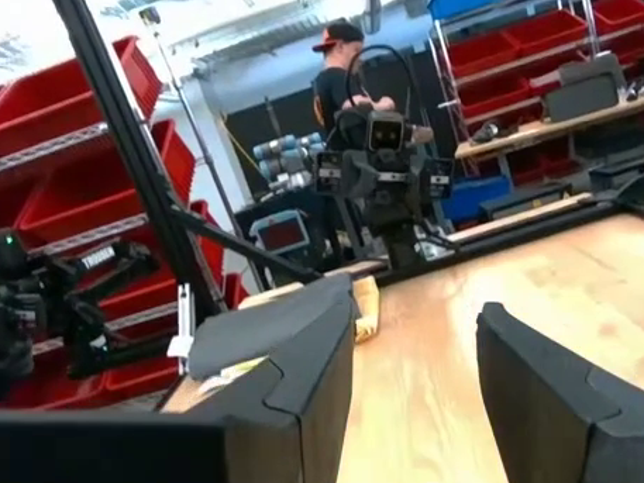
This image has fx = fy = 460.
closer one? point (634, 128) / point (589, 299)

Point (589, 299).

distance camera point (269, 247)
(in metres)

2.87 m.

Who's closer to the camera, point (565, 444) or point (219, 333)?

Point (565, 444).

